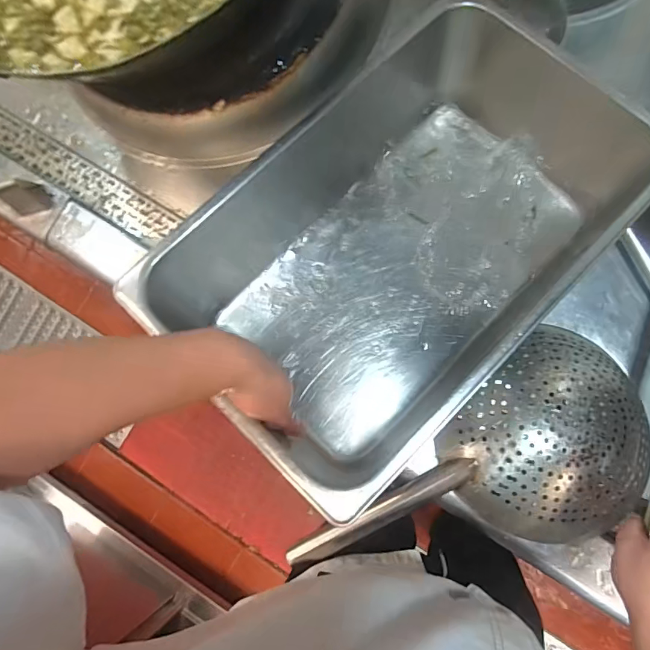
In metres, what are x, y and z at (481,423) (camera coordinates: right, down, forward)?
(0.177, 0.112, 0.472)

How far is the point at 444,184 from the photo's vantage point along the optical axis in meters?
0.599

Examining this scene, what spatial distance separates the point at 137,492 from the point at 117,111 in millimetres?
1166

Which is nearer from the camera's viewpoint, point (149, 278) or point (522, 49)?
point (149, 278)

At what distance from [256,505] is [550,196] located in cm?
120.9

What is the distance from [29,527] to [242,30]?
521mm

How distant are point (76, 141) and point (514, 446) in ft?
2.576

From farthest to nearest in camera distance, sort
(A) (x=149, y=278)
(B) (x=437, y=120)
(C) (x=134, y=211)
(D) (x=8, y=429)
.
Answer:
(C) (x=134, y=211)
(B) (x=437, y=120)
(A) (x=149, y=278)
(D) (x=8, y=429)

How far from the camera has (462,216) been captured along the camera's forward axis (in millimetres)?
588

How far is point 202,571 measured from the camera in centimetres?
133.9

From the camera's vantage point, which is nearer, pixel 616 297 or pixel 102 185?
pixel 616 297

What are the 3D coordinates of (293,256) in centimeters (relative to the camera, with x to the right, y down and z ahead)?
(-4.0, -8.9, 60.4)

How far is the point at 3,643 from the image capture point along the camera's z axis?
0.616 ft

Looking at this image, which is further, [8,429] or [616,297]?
[616,297]

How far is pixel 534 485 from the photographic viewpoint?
44.0cm

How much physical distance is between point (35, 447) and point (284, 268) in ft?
1.252

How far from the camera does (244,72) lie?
592 millimetres

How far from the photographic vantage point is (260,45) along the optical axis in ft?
1.847

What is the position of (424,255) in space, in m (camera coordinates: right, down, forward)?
(0.134, -0.090, 0.580)

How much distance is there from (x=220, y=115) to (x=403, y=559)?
647mm

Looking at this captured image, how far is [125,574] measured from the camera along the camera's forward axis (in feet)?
3.967

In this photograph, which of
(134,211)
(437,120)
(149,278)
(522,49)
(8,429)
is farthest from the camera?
(134,211)

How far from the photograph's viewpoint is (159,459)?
146.1cm
